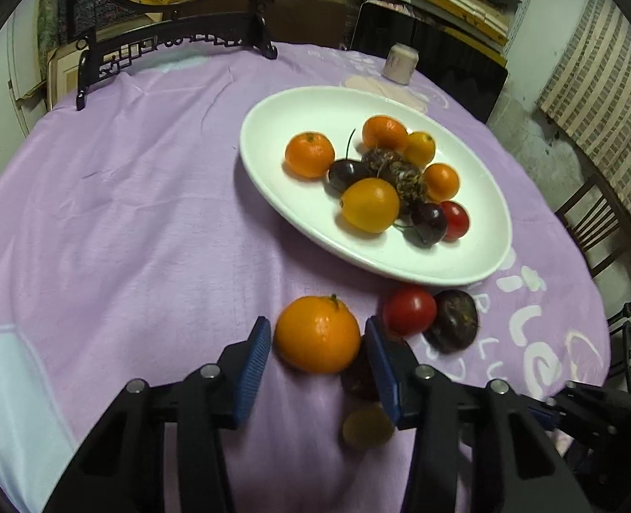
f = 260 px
Q: camera to the spot at column 303, row 176 distance pls
Use a full sentence.
A: The estimated depth of the spot at column 303, row 176 from the camera is 190 millimeters.
Q: How far back from the lens is the spot at column 432, row 230? Use a full sentence.
A: From the viewpoint of this photo, the spot at column 432, row 230 is 165 millimeters away.
Q: Next, the distance between the spot at column 364, row 444 and the spot at column 160, row 97. Use a full sentence.
A: The direct distance between the spot at column 364, row 444 and the spot at column 160, row 97 works out to 408 millimeters.
Q: closest to cam between the spot at column 160, row 97 and the spot at column 364, row 444? Use a full sentence.
A: Of the spot at column 160, row 97 and the spot at column 364, row 444, the shallower in depth is the spot at column 364, row 444.
Q: So how far away from us is the spot at column 297, row 470 in this picture? Use a full sentence.
A: Seen from the camera, the spot at column 297, row 470 lies at a depth of 93 millimeters.
